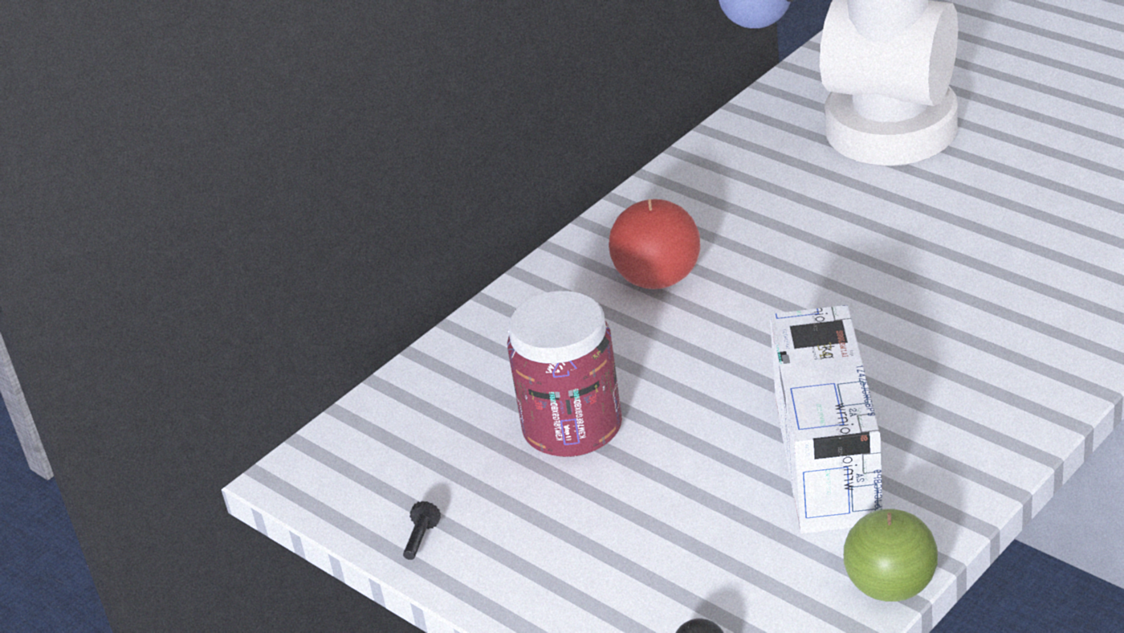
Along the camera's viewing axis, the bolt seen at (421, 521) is 1.6 m out.
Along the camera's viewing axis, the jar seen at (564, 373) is 1.6 m out.
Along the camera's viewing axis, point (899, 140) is 1.9 m out.
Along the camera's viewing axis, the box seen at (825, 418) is 1.5 m out.
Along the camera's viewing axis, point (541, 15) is 2.1 m out.
